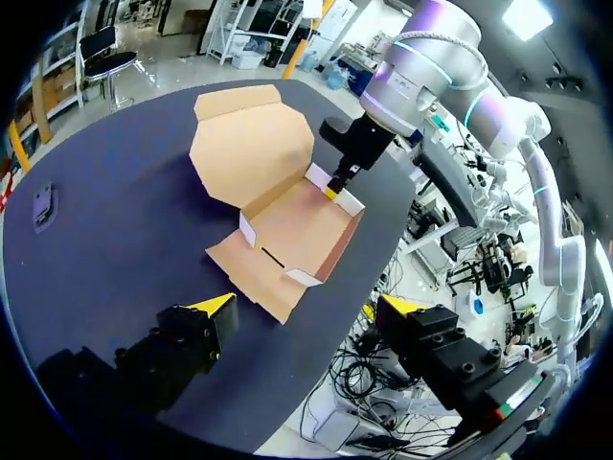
(1) the depth at the box at (287,220)?
1) 29.3 inches
2) 13.5 inches
Solution: 2
(2) the depth at the surface at (256,361)?
1) 17.1 inches
2) 5.9 inches
3) 12.0 inches
4) 8.4 inches
Solution: 4
(3) the depth at the surface at (331,322)?
1) 3.8 inches
2) 6.6 inches
3) 2.2 inches
4) 11.4 inches
Solution: 4
(4) the depth at the surface at (426,303)?
1) 63.2 inches
2) 44.2 inches
Solution: 1
(5) the depth at the surface at (353,117)?
1) 112.3 inches
2) 59.7 inches
Solution: 1
(6) the depth at the surface at (381,221)?
1) 29.5 inches
2) 74.6 inches
3) 47.0 inches
4) 18.6 inches
Solution: 4
(7) What's the camera's distance to the surface at (248,355)?
1) 8.4 inches
2) 3.9 inches
Solution: 1
(8) How far does the surface at (426,155) lie from the point of view of this shot?
1) 95.6 inches
2) 64.3 inches
3) 29.1 inches
4) 43.3 inches
Solution: 4
